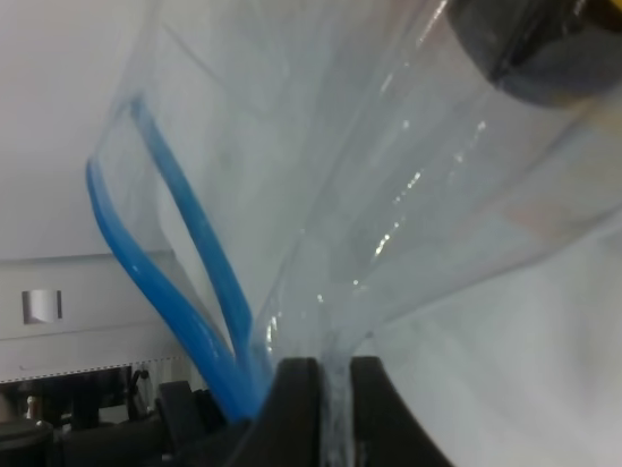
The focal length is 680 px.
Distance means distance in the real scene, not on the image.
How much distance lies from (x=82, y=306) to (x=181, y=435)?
45.63 inches

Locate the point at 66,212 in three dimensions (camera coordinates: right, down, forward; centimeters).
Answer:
(-33.3, -2.8, 93.0)

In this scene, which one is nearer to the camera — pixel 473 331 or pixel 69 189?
pixel 473 331

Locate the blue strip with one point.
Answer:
(153, 278)

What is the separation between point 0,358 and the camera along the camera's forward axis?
171.2cm

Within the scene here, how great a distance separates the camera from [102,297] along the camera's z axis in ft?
5.51

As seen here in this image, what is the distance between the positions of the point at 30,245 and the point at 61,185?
12.1cm

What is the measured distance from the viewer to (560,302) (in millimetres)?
222

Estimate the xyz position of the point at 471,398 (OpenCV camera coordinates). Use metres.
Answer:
(0.062, 0.063, 0.265)

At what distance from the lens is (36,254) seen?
0.97m

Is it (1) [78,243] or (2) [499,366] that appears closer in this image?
(2) [499,366]

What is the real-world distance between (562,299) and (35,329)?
1679mm

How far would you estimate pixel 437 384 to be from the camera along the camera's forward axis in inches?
11.14

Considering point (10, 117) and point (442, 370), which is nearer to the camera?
point (442, 370)

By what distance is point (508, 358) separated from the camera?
0.801 feet

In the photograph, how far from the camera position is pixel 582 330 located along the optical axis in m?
0.21

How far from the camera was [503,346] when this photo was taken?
24.6cm

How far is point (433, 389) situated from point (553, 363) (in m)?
0.07
